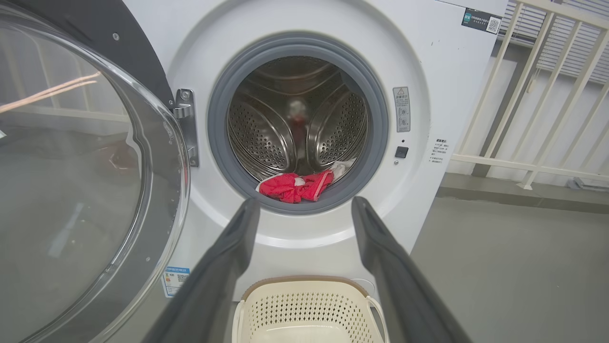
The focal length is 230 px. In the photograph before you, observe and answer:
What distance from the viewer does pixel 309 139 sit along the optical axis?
78.0 centimetres

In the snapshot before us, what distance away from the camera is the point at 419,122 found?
1.365ft

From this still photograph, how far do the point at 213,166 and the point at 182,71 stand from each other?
0.552 ft

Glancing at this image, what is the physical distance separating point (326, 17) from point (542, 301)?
107.6cm

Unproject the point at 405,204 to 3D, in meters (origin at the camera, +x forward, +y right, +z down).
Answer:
(0.475, 0.205, 0.044)

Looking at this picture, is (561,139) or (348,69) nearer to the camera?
(348,69)

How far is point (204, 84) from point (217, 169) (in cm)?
15.4

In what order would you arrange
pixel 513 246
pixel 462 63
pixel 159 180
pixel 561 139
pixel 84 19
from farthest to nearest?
pixel 561 139
pixel 513 246
pixel 462 63
pixel 159 180
pixel 84 19

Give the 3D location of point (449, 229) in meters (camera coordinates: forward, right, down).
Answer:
(1.076, 0.680, 0.219)

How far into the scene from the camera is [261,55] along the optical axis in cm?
36.1

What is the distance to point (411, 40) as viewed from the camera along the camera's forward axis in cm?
34.6

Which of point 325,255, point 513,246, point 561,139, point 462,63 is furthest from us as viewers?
point 561,139

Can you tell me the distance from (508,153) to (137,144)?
1842 mm

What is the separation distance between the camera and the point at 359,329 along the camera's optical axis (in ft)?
1.735

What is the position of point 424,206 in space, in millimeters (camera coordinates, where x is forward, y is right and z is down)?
(480, 249, 48)

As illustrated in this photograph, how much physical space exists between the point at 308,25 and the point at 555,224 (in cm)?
169.1

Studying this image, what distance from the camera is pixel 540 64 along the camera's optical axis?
114.2cm

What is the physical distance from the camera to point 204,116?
0.402 m

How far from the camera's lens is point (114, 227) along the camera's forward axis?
0.958 ft

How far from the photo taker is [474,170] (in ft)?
5.020

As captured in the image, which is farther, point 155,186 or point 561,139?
point 561,139

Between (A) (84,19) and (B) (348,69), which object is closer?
(A) (84,19)

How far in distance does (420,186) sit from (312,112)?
42.7 centimetres
